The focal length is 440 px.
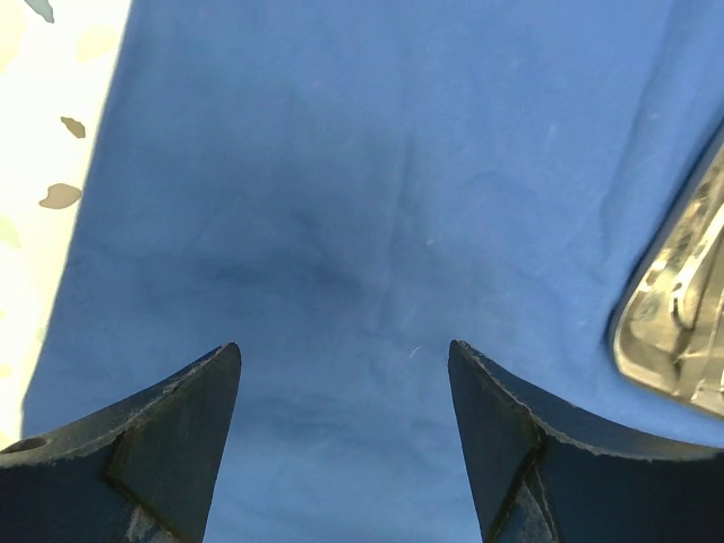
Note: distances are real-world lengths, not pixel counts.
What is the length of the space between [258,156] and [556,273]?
14.2 cm

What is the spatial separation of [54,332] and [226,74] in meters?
0.12

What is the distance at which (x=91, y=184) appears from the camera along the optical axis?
157 millimetres

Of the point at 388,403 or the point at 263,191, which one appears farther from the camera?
the point at 388,403

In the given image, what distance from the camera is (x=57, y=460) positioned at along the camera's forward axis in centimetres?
6.1

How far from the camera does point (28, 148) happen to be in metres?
0.15

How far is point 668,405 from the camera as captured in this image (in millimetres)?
246

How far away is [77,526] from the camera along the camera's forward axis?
63 mm

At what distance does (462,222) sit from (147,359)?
142 millimetres

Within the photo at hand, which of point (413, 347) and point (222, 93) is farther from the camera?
point (413, 347)

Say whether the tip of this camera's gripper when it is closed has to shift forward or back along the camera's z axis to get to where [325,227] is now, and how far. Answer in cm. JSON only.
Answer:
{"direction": "forward", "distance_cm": 2.9}

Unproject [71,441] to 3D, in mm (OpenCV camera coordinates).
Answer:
(-49, 28, 72)

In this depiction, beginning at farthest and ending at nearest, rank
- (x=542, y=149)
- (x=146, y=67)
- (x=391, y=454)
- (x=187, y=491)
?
(x=391, y=454), (x=542, y=149), (x=146, y=67), (x=187, y=491)

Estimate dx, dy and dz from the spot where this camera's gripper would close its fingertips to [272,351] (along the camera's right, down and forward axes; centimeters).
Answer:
(-3.3, 0.8, 3.9)

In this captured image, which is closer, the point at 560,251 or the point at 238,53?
the point at 238,53

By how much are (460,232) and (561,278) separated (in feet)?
0.19

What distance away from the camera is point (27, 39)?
142 mm

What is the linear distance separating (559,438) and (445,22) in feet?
0.51

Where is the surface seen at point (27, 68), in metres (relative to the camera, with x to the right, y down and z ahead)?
(-0.113, -0.068, 0.144)

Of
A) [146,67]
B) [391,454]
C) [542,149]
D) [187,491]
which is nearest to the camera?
[187,491]

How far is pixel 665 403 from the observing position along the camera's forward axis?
0.24m

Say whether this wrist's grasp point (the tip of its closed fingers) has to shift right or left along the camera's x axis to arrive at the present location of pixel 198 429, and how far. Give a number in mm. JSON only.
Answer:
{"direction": "left", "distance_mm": 34}

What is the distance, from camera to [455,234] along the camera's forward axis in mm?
190

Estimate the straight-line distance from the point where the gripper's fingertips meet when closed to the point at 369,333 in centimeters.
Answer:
4.6

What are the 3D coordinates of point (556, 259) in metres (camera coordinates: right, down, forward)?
(0.086, -0.007, 0.203)

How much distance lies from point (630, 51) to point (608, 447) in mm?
186

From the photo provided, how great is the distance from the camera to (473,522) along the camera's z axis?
0.24 m
